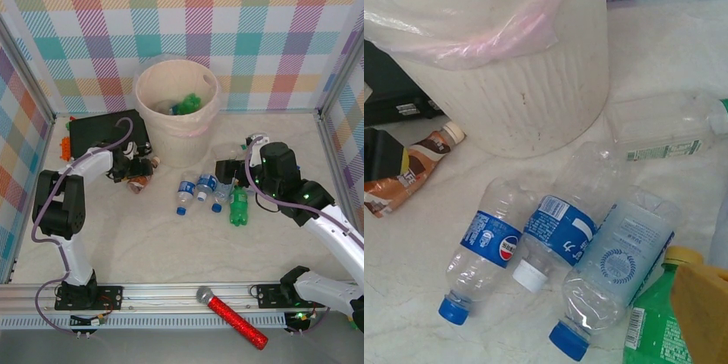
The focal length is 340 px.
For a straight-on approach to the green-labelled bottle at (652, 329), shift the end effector 12 cm to the right and 16 cm down.
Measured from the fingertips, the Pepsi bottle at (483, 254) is 26 cm away.
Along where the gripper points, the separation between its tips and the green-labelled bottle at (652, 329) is 11 cm.
